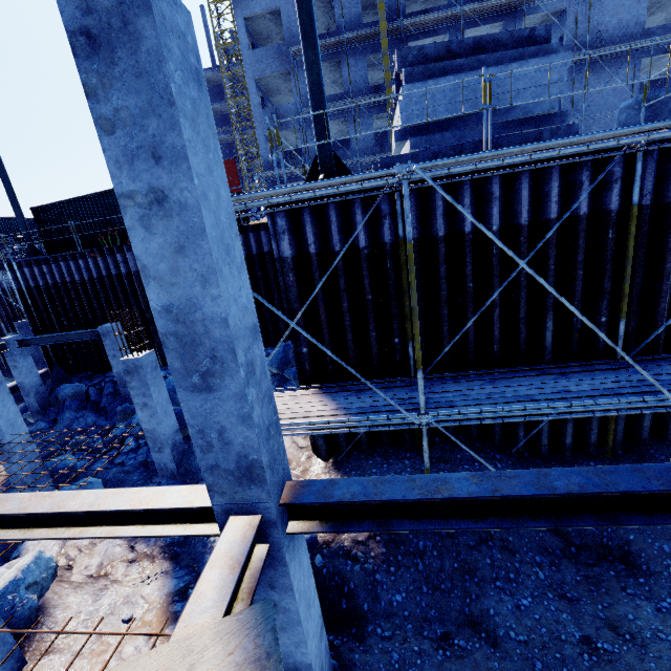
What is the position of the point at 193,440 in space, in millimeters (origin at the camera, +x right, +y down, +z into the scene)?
(-1264, 937, 2984)

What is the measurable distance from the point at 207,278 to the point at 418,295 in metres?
5.04

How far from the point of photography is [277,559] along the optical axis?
3.31 meters

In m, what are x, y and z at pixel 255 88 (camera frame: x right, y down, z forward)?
(-6.41, -19.73, 26.81)

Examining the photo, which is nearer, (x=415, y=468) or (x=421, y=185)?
(x=421, y=185)

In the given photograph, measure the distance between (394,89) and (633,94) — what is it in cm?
2734

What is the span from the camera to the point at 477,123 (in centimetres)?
869

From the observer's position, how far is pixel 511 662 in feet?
15.2

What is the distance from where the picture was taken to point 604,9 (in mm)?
23203

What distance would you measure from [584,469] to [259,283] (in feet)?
45.9

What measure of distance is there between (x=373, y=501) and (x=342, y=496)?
31 cm

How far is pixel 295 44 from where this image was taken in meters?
25.7

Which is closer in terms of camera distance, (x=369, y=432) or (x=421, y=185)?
(x=421, y=185)

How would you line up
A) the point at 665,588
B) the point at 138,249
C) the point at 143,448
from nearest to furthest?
1. the point at 138,249
2. the point at 665,588
3. the point at 143,448

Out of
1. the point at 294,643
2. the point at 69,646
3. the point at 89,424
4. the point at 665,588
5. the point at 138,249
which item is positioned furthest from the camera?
the point at 89,424

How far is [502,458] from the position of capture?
7.35m

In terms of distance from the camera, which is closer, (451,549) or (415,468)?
(451,549)

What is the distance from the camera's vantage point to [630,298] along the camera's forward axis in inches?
252

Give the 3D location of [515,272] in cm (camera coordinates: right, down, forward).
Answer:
(342, -121, 639)

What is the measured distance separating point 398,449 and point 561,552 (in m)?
3.36

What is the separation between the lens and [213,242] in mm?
2498

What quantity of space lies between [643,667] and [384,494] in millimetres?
4634

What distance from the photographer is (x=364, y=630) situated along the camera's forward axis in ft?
17.0
